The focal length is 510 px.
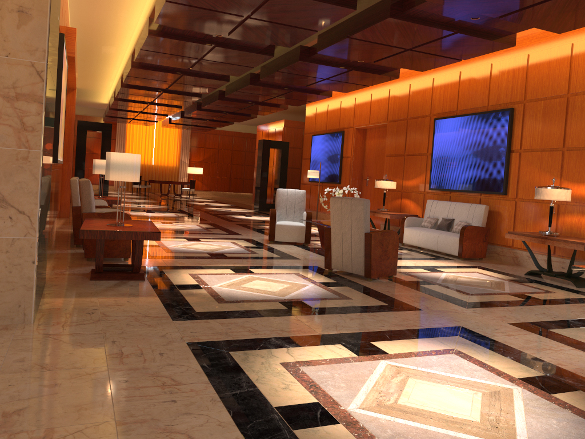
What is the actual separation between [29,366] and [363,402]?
1808mm

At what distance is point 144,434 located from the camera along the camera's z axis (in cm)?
213

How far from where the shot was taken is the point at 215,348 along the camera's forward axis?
3.25 meters

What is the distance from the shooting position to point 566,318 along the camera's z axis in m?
4.75

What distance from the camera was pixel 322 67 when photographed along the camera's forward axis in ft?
31.1

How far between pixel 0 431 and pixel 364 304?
326 centimetres

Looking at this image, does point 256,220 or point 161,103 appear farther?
point 161,103

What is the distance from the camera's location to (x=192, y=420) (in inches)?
89.5

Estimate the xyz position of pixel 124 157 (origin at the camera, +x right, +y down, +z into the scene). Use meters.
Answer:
(-1.65, -0.41, 4.97)

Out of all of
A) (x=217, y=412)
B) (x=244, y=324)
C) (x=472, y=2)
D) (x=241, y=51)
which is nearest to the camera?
(x=217, y=412)

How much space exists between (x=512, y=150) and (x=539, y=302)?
3.76 metres

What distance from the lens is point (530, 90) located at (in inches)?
321

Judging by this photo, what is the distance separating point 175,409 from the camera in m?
2.37

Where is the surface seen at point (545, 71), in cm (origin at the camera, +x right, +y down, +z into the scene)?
(395, -199, 790)

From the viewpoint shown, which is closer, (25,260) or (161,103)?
(25,260)

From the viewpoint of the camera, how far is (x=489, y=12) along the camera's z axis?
604cm

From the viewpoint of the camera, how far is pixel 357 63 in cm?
937

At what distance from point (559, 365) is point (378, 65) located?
278 inches

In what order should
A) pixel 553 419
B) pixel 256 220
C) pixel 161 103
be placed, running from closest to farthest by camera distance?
pixel 553 419
pixel 256 220
pixel 161 103

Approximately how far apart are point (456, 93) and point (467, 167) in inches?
59.9

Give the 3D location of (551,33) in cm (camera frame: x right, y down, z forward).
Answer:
(403, -258, 788)

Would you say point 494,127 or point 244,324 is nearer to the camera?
point 244,324

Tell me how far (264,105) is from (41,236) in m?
11.7
